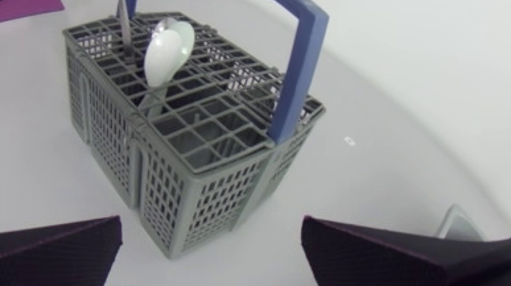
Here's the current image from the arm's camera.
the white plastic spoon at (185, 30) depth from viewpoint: 0.200 metres
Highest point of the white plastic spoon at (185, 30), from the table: 0.162 metres
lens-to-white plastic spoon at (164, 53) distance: 0.193 metres
